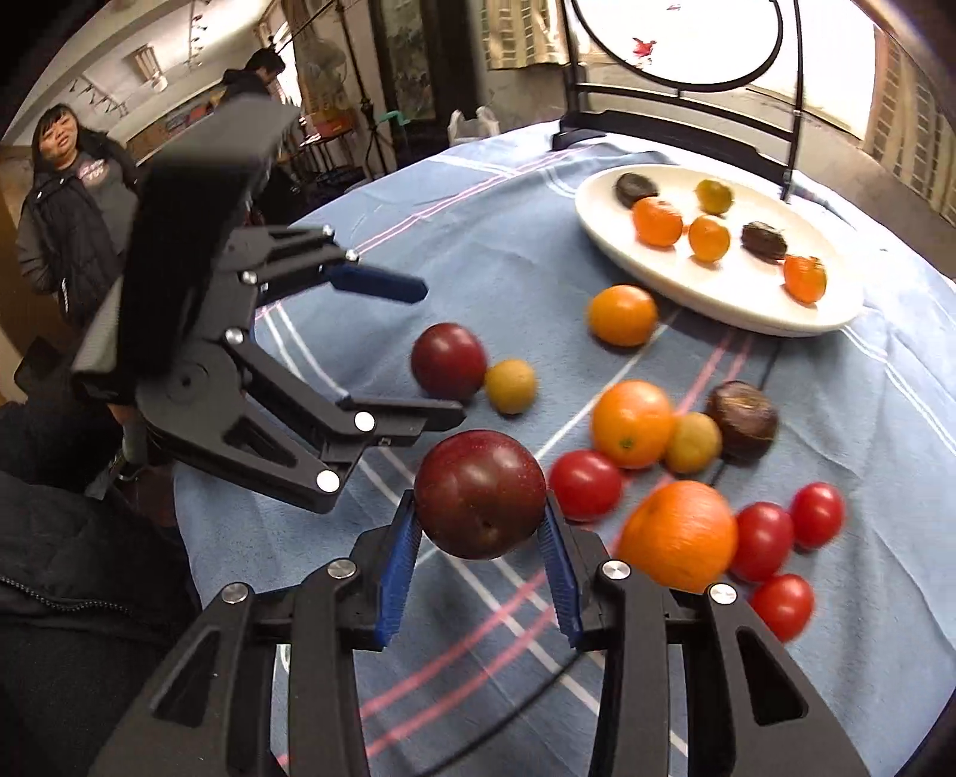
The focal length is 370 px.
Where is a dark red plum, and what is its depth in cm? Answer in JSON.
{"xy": [480, 495], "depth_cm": 9.8}
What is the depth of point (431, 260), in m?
0.274
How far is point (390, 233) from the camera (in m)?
0.322
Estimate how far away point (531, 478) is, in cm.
10.6
